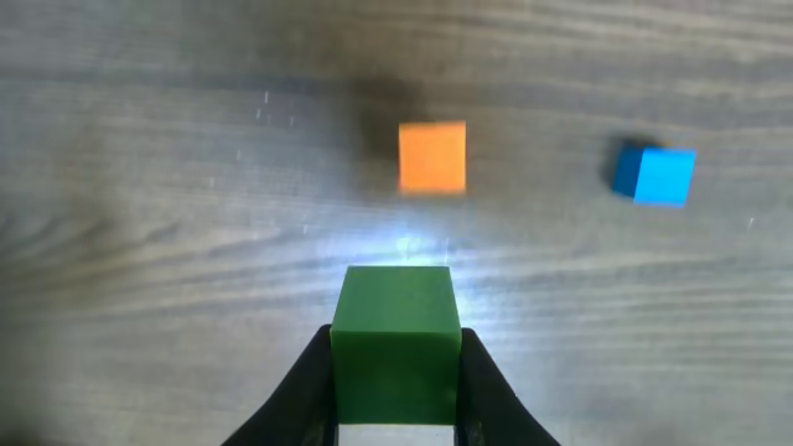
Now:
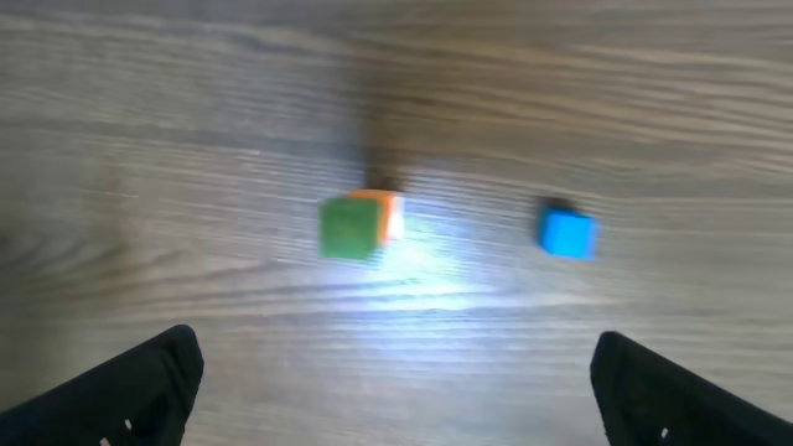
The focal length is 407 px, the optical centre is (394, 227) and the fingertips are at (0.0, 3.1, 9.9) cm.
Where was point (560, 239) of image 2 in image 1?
[649, 181]
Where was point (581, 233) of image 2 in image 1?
[677, 173]
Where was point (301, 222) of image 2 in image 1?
[326, 179]
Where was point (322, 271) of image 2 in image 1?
[352, 238]
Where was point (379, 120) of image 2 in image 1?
[417, 49]
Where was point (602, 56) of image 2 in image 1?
out of view
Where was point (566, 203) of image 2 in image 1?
[648, 139]
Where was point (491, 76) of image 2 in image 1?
out of view
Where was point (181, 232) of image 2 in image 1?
[179, 199]
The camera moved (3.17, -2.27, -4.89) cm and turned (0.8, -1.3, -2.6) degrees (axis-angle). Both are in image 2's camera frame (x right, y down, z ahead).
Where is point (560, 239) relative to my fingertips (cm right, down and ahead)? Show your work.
Match in image 1: (649, 181)
Lens distortion: small
Corrected for the turn = (649, 181) rotated by (-0.8, 1.3, 2.6) degrees = (663, 198)
Parallax in x = 663 - 560 = 103 px
Pixels from centre = 663 - 394 = 269 px
Depth = (focal length · move right - pixels from centre · move ahead) / parallax = (407 · 3.17 - 269 · (-4.89)) / 103 = (1290.19 - (-1315.41)) / 103 = 2605.6 / 103 = 25.3 cm
Right of the camera = (x - centre x) · depth / focal length = (560 - 394) · 25.3 / 407 = 10.3 cm
Down from the camera = (y - centre y) · depth / focal length = (239 - 227) · 25.3 / 407 = 0.7 cm
From the fingertips = (right, down, depth) - fingertips = (10.3, 0.7, 25.3) - (0.0, 3.1, 9.9) = (10.3, -2.4, 15.4) cm
Between the fingers? no
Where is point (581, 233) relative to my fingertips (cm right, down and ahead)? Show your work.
Match in image 1: (677, 173)
Lens distortion: small
Corrected for the turn = (677, 173) rotated by (-0.8, 1.3, 2.6) degrees = (693, 191)
Parallax in x = 693 - 581 = 112 px
Pixels from centre = 693 - 394 = 299 px
Depth = (focal length · move right - pixels from centre · move ahead) / parallax = (407 · 3.17 - 299 · (-4.89)) / 112 = (1290.19 - (-1462.11)) / 112 = 2752.3 / 112 = 24.6 cm
Right of the camera = (x - centre x) · depth / focal length = (581 - 394) · 24.6 / 407 = 11.3 cm
Down from the camera = (y - centre y) · depth / focal length = (233 - 227) · 24.6 / 407 = 0.4 cm
From the fingertips = (right, down, depth) - fingertips = (11.3, 0.4, 24.6) - (0.0, 3.1, 9.9) = (11.3, -2.7, 14.7) cm
Between the fingers? no
